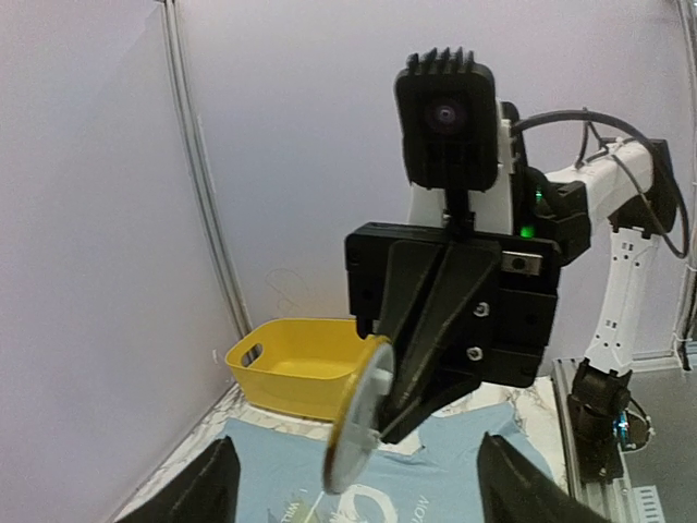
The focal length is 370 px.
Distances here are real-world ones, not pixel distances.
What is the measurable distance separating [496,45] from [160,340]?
829 millimetres

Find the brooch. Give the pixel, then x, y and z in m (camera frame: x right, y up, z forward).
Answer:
[358, 418], at (0.001, -0.037, 0.085)

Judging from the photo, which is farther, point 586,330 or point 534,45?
point 586,330

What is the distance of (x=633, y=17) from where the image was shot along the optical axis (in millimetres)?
396

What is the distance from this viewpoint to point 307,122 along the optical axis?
672 millimetres

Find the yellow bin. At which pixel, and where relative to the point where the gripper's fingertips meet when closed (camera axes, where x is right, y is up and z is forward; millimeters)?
[295,365], offset (-145, -180, 769)

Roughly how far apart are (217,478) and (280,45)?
745 mm

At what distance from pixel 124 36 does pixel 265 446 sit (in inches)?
34.42

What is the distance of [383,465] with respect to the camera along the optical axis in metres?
0.529

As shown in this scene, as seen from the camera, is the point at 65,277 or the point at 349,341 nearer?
the point at 65,277

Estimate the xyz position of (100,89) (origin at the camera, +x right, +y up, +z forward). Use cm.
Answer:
(-48.5, 34.1, 52.8)

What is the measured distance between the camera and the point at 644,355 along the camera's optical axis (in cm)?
57.7

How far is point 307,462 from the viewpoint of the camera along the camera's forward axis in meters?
0.561

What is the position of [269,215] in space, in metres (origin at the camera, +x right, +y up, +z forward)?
(-0.186, 0.117, 0.778)

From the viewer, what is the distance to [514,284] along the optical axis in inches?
6.18

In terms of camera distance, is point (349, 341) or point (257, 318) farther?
point (257, 318)

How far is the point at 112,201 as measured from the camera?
1.888 ft

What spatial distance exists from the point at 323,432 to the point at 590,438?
18.26 inches

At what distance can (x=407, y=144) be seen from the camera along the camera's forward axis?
0.443 feet
